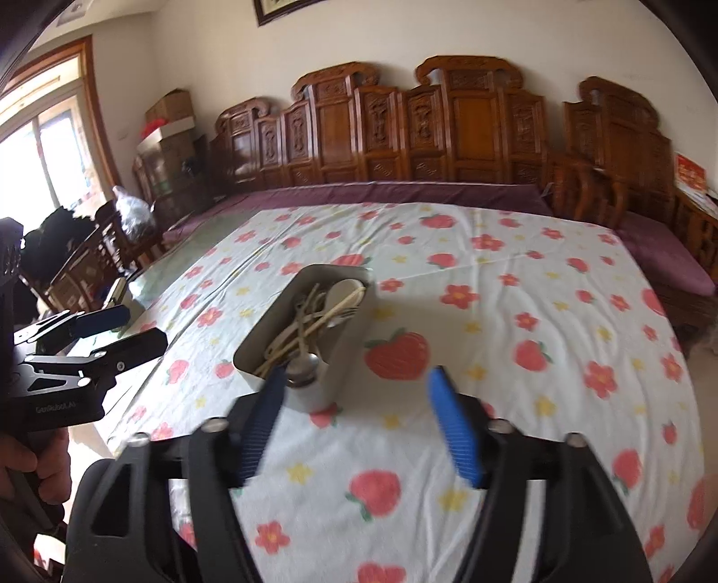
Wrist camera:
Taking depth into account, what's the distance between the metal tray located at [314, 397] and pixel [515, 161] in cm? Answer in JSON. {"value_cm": 125.1}
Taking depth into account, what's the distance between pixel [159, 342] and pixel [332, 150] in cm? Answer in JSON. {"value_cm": 142.8}
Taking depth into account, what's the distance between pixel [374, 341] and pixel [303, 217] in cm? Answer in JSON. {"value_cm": 50.3}
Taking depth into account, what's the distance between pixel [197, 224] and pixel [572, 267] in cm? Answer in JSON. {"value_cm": 160.5}
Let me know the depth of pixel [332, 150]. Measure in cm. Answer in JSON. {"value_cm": 129.7}
